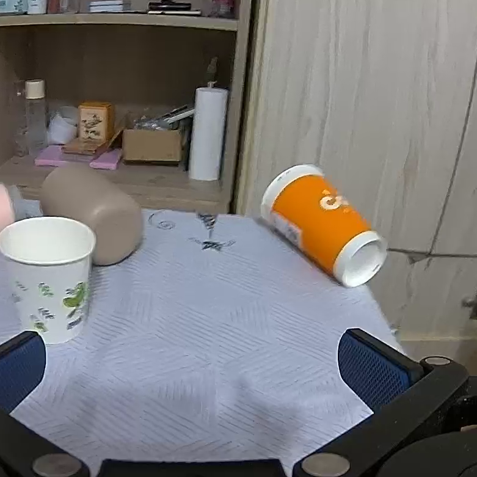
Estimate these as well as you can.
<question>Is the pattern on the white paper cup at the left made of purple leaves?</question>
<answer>No, the leaves are green.</answer>
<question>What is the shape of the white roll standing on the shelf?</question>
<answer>It is a tall, upright cylinder.</answer>
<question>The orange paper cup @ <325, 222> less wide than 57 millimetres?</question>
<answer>no</answer>
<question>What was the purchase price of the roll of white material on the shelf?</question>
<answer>The photo cannot show that.</answer>
